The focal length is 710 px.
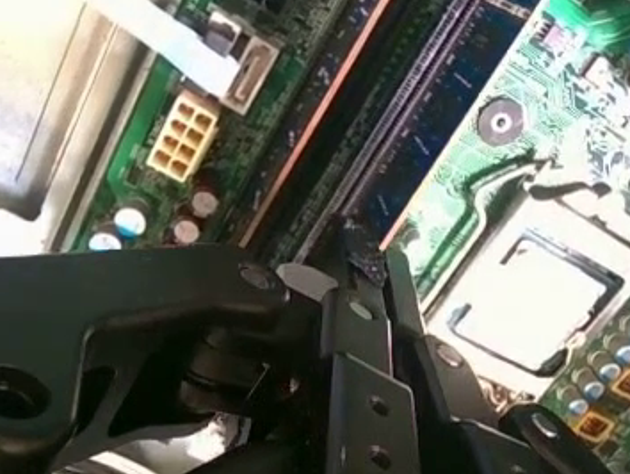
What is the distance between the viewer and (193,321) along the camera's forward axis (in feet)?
0.33

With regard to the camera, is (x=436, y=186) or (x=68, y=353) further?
(x=436, y=186)

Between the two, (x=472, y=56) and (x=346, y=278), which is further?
(x=472, y=56)

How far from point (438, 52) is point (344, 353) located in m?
0.09

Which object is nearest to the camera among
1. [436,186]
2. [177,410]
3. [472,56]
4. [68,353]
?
[68,353]

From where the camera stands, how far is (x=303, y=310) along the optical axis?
0.12m

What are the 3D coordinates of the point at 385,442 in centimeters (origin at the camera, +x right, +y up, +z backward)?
(0.9, -2.5, -8.5)

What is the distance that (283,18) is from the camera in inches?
6.44

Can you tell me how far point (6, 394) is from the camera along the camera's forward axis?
71 millimetres

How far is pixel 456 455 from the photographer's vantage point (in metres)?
0.10

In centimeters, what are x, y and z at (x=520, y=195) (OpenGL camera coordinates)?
(5.4, 1.1, -18.5)

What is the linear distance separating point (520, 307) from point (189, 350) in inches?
4.72

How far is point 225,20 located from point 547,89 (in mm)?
79

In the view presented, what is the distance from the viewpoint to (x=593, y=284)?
193mm

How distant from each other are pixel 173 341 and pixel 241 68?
3.26 inches

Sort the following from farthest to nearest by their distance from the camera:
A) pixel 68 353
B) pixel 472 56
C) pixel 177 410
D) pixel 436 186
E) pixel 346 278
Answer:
1. pixel 436 186
2. pixel 472 56
3. pixel 346 278
4. pixel 177 410
5. pixel 68 353

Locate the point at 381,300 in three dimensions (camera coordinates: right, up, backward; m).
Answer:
(0.013, -0.012, -0.133)

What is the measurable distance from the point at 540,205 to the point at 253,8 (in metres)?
0.09

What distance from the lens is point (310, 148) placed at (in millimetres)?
171

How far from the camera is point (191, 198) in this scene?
0.17m

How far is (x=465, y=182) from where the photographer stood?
185 mm

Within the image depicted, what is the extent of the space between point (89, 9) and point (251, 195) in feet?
0.20

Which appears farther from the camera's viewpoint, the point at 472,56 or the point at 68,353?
the point at 472,56
